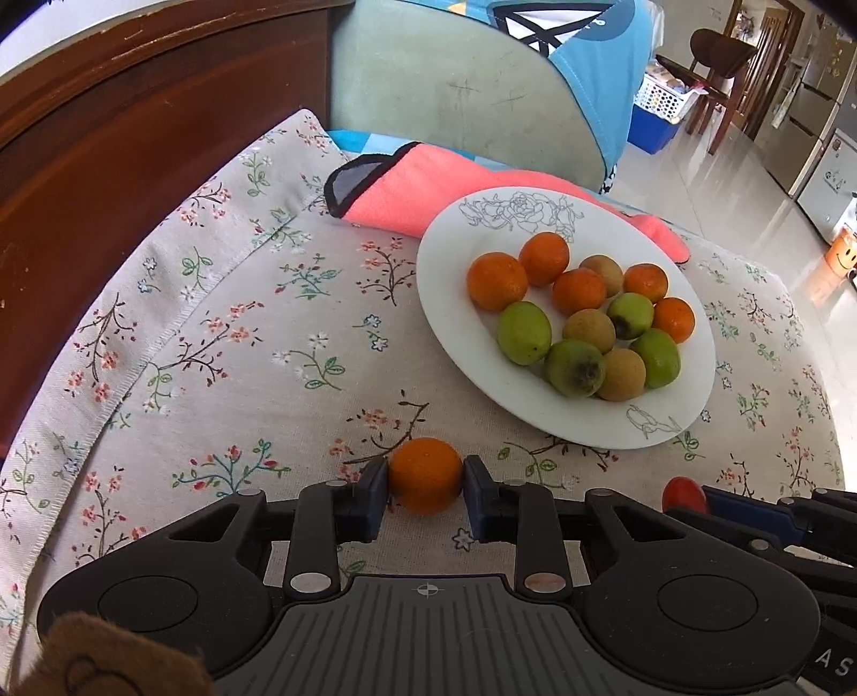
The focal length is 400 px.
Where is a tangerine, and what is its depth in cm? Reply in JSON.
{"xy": [498, 281], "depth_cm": 20.2}
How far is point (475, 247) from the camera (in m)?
0.24
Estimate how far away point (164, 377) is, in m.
0.18
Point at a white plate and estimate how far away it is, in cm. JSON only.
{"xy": [495, 218], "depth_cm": 25.8}
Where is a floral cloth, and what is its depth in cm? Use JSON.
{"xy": [263, 346], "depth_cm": 20.2}
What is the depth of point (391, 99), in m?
0.36
